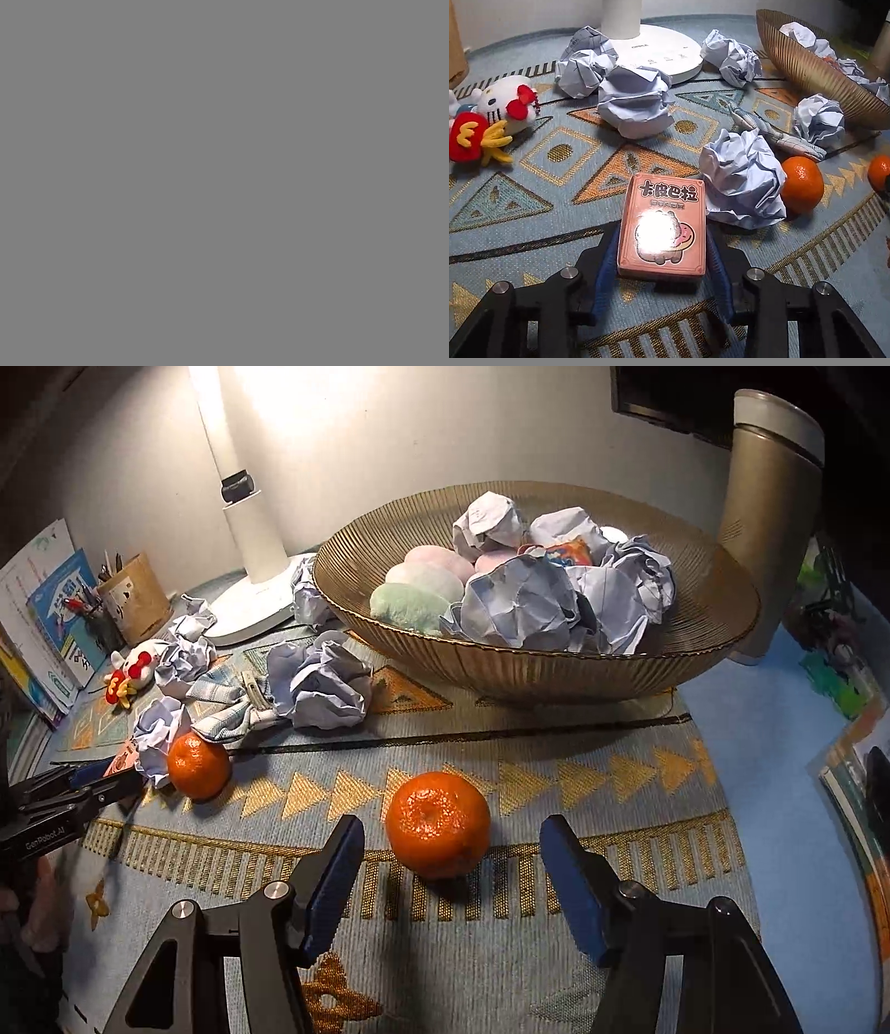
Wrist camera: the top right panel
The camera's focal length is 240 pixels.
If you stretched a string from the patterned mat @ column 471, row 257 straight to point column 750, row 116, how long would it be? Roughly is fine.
Straight line: 0.21 m.
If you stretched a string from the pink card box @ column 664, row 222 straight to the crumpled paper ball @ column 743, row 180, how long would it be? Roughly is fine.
Straight line: 0.04 m.
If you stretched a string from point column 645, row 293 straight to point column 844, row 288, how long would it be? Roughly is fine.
Straight line: 0.14 m.
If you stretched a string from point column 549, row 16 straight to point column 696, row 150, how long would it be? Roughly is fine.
Straight line: 0.29 m.
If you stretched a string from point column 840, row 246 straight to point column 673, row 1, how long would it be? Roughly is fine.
Straight line: 0.38 m.
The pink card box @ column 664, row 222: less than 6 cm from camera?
nope
